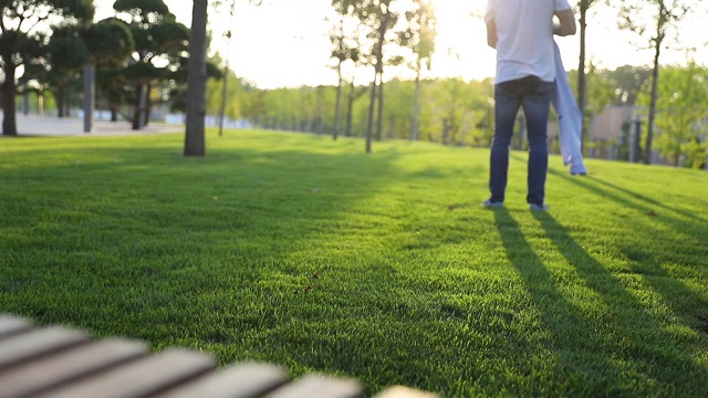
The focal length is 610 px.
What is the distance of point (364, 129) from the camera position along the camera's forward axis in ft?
255

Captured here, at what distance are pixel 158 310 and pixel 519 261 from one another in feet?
7.07

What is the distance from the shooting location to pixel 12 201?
5.03 m

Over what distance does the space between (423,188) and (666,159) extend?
54378 mm

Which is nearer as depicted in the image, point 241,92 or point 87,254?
point 87,254

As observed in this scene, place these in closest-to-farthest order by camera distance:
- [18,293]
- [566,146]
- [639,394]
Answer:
[639,394]
[18,293]
[566,146]

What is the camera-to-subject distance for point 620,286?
3.08 metres

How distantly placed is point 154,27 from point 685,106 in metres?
33.0

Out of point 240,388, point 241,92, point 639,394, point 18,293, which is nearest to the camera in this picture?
point 240,388

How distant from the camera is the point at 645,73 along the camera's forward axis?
235 ft

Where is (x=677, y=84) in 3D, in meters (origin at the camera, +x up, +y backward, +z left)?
(7.42, -39.28, -20.96)

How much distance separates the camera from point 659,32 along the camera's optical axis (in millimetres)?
21625

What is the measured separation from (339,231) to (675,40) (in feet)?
71.7

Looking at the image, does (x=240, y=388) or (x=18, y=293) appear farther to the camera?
(x=18, y=293)

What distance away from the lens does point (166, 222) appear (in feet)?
14.6

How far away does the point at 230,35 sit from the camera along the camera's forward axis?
998 inches

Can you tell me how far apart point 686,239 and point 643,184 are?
22.4ft

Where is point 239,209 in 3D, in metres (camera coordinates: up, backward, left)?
(-0.09, -5.30, 1.00)

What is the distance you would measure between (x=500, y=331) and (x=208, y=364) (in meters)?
1.43

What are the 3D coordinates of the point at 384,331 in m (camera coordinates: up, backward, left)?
(-0.48, -2.21, -0.11)

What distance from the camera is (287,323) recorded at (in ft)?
7.46

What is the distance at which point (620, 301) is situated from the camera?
2.80 meters

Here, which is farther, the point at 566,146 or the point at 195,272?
the point at 566,146
